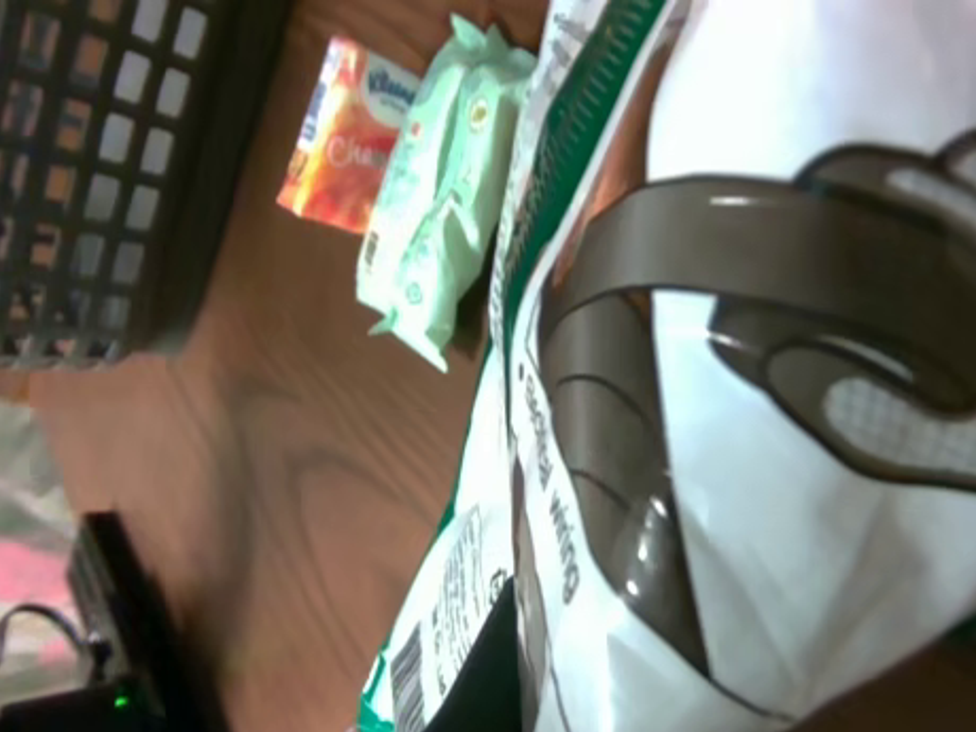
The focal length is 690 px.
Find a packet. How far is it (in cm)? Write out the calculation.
Pixel: (368, 85)
Edges: (320, 220), (377, 56)
Size in the image = sqrt((377 - 320)^2 + (220 - 56)^2) = 174 px
True size ≈ 7.1 cm
Depth = focal length * true size / size in the image = 690 * 7.1 / 174 = 28.2 cm
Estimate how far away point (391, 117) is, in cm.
28.9
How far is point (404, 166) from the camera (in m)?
0.278
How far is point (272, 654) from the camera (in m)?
0.363
